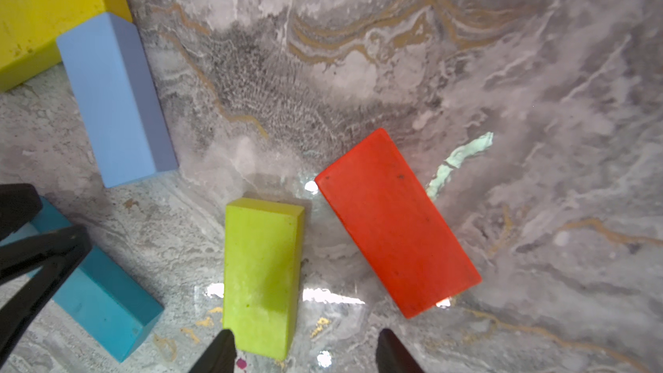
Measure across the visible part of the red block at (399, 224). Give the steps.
True size ≈ 2.9 cm
Edges: (360, 251), (433, 203)
Apparent size = √((433 - 360)² + (251 - 203)²) = 87 px
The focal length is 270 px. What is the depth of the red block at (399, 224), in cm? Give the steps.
Depth = focal length · true size / apparent size = 270 · 2.9 / 87 = 9.0 cm
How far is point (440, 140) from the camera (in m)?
0.099
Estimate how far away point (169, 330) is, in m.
0.144
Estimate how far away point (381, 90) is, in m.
0.100
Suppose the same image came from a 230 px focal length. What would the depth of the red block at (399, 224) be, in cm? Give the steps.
Depth = focal length · true size / apparent size = 230 · 2.9 / 87 = 7.7 cm
